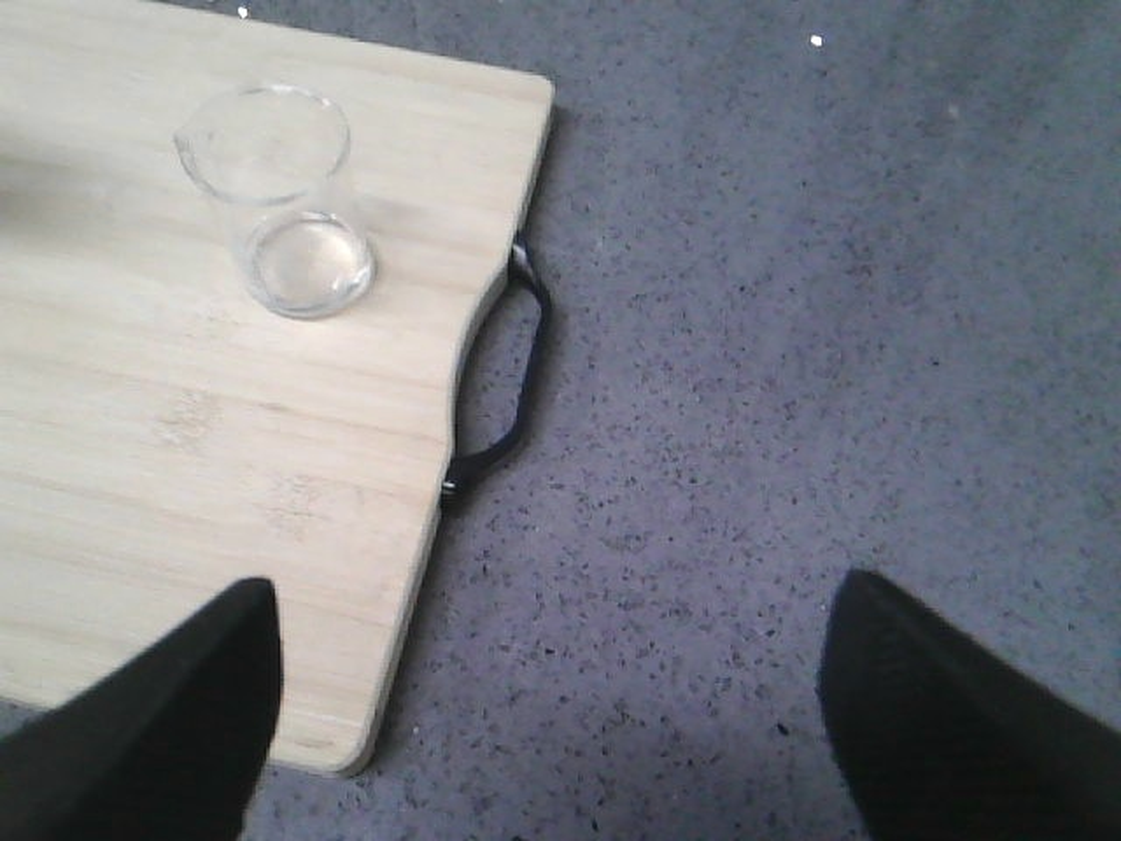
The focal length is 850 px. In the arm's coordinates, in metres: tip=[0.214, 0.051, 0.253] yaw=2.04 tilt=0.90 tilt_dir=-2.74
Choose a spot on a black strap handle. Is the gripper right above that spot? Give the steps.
Black strap handle: pixel (468, 468)
Going straight down, the gripper lands at: (533, 782)
Offset right in the picture ≈ -0.021 m
Offset up in the picture ≈ 0.091 m
Picture right, in the arm's axes = (cos(yaw), sin(yaw)) = (cos(2.04), sin(2.04)) = (-0.452, 0.892)
Picture up, in the arm's axes = (-sin(yaw), cos(yaw)) = (-0.892, -0.452)
Move = offset right × picture right + offset up × picture up = -0.021 × (-0.452, 0.892) + 0.091 × (-0.892, -0.452) = (-0.072, -0.060) m
Target = tip + move = (0.214, 0.051) + (-0.072, -0.060) = (0.142, -0.009) m
Distance to move = √((-0.072)² + (-0.060)²) = 0.094 m
Lined up (within 0.02 m)? 0.094 ≥ 0.02, so no
